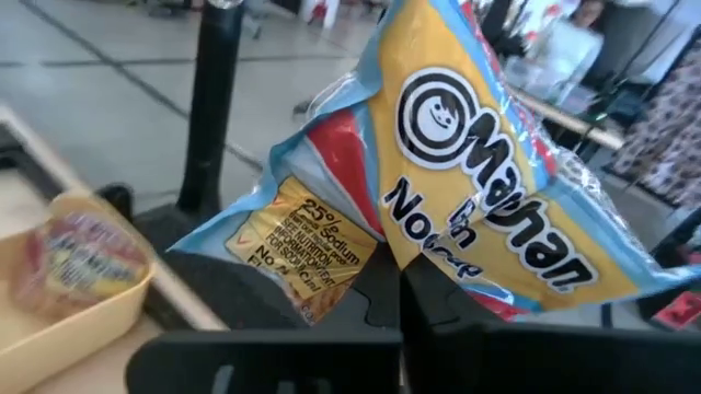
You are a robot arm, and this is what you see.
Query: Determine the distance from the surface at (676, 104) to the surface at (399, 244). Tell me briefly.
Result: ~4.84 m
Query: Looking at this photo, what's the depth of the gripped packet at (471, 186)? Tell me briefly.
Result: Estimated at 0.10 m.
Query: What depth does the camera see the surface at (334, 34) at? Tell me briefly.
Result: The camera is 5.27 m from the surface at (334, 34).
Query: How far does the camera sit from the surface at (622, 50)? Tell me briefly.
Result: The camera is 2.61 m from the surface at (622, 50).
Query: How much more depth does the surface at (651, 149) have than the surface at (399, 244)? Tell me briefly.
Result: 3.71 m farther.
Query: Give me the range from the camera to the surface at (91, 240). Tell me briefly.
Result: It's roughly 0.31 m from the lens.
Query: Depth reading at the surface at (676, 104)? Tell me briefly.
Result: It's 3.54 m away.
Query: Estimate the true distance between the gripped packet at (471, 186) and the surface at (91, 240). Tell me briefly.
Result: Estimated: 0.34 m.
